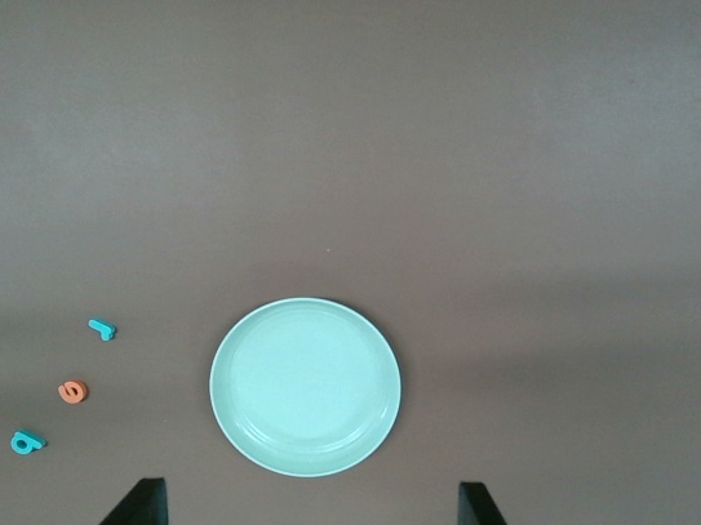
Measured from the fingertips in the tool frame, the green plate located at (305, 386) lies 3.4 cm left, 6.4 cm down and 37.0 cm forward.
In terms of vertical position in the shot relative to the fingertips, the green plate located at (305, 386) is further up.
